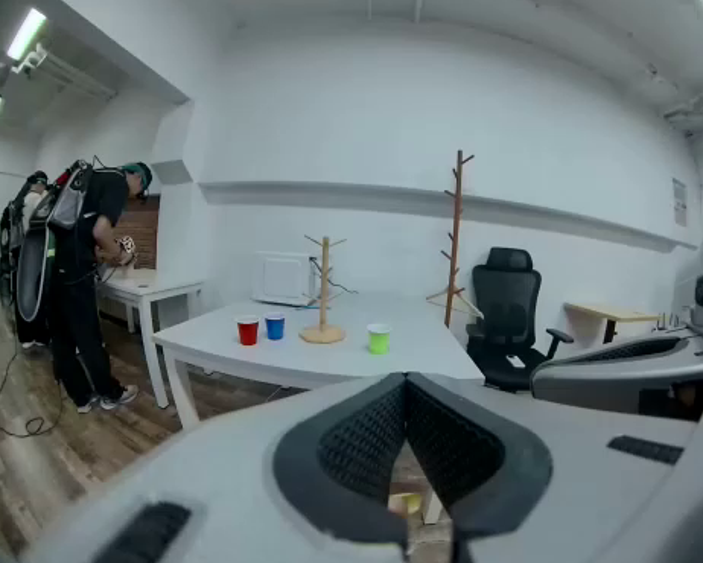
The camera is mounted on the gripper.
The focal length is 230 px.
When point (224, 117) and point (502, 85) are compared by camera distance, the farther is point (224, 117).
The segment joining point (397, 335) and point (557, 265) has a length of 1.63 meters.
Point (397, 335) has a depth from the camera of 0.83 meters.
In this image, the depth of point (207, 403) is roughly 1.46 meters.
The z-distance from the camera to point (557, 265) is 1.40 meters.
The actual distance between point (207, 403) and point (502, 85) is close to 3.19 meters.
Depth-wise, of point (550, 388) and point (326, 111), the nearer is point (550, 388).
